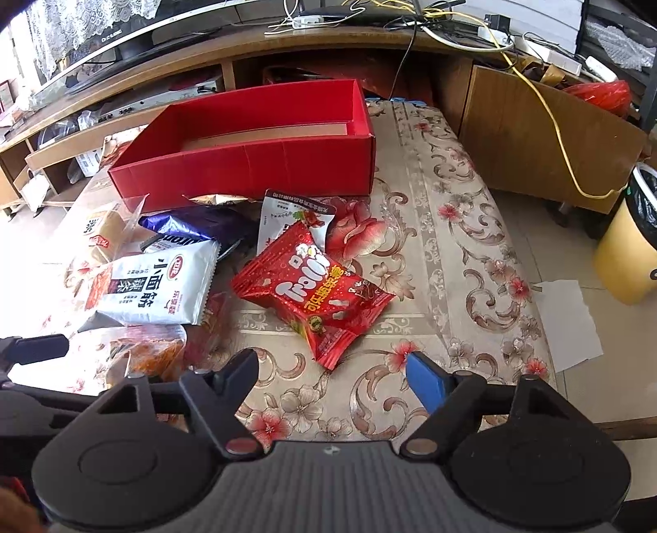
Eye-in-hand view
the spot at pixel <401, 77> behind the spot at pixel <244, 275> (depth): 0.295 m.
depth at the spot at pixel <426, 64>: 0.524 m.
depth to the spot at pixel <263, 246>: 0.240 m.
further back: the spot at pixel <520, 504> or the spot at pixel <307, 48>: The spot at pixel <307, 48>.
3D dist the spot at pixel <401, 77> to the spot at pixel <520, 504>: 0.672 m.
